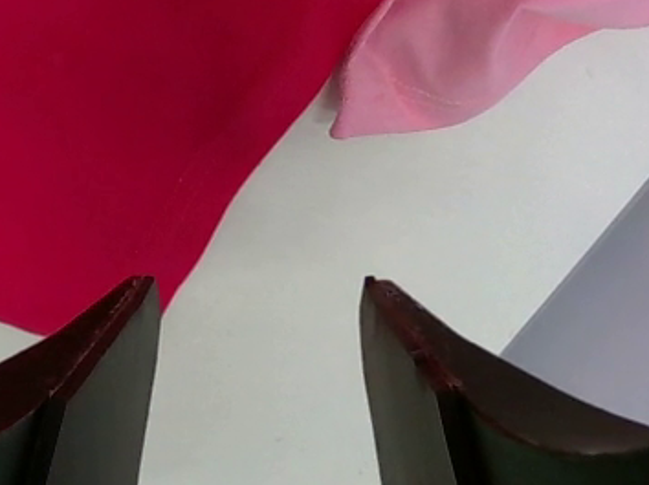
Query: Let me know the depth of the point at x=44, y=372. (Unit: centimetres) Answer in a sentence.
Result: The image puts the point at x=44, y=372 at a depth of 9.2 centimetres.
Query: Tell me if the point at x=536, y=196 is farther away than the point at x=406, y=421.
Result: Yes
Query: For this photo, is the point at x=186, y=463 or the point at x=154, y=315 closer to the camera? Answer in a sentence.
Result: Between the point at x=186, y=463 and the point at x=154, y=315, the one closer to the camera is the point at x=154, y=315.
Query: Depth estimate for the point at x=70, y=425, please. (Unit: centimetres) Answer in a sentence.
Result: The estimated depth of the point at x=70, y=425 from the camera is 8.4 centimetres.
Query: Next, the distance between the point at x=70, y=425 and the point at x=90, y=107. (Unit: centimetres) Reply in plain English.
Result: Straight-line distance, the point at x=70, y=425 to the point at x=90, y=107: 12.9 centimetres.
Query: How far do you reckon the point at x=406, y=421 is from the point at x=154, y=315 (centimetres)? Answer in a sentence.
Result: Measured in 3D, the distance from the point at x=406, y=421 to the point at x=154, y=315 is 6.3 centimetres.
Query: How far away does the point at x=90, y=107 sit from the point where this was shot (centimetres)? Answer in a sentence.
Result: The image puts the point at x=90, y=107 at a depth of 19.4 centimetres.
